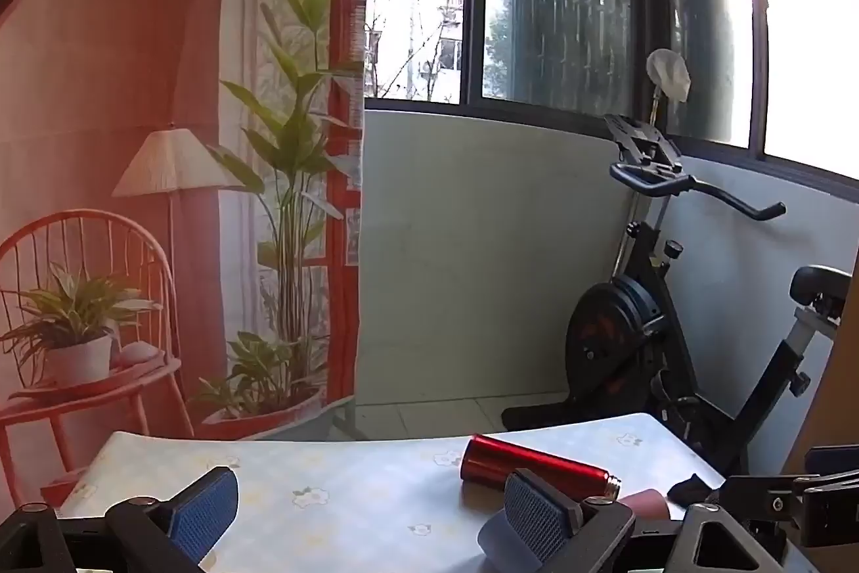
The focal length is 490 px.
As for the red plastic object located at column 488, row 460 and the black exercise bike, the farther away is the black exercise bike.
